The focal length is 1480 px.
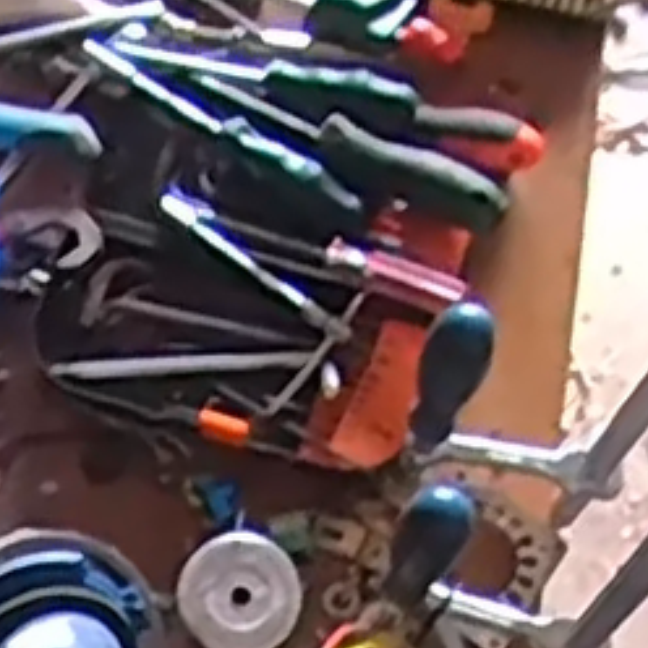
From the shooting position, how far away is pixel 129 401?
2.644 ft

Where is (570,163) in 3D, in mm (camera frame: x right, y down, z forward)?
(146, -95, 882)

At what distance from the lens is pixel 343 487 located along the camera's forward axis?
2.632 ft

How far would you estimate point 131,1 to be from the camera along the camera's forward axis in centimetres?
89.4

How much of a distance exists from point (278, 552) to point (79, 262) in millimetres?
197

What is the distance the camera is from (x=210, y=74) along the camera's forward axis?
87.1cm

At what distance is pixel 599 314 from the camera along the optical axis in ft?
5.583

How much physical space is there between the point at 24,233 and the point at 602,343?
0.982 meters

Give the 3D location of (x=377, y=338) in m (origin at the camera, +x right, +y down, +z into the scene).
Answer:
(0.030, 0.008, 0.822)

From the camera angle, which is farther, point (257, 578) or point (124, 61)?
point (124, 61)

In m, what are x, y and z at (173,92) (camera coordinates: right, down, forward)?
(-0.087, -0.133, 0.862)

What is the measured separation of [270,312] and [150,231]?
0.084m

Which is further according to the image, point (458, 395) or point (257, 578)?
point (257, 578)

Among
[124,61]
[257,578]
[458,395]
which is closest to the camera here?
[458,395]

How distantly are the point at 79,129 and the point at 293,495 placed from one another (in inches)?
9.32

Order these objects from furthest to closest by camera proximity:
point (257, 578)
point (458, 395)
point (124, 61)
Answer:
point (124, 61) → point (257, 578) → point (458, 395)

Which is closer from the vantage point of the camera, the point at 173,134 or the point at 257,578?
the point at 257,578

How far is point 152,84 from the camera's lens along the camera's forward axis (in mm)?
863

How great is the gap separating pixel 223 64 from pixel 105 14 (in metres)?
0.084

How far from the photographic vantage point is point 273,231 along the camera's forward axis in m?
0.834

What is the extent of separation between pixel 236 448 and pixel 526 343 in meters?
0.174

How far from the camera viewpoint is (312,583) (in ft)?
2.583

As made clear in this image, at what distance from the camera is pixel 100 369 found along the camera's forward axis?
81.3cm
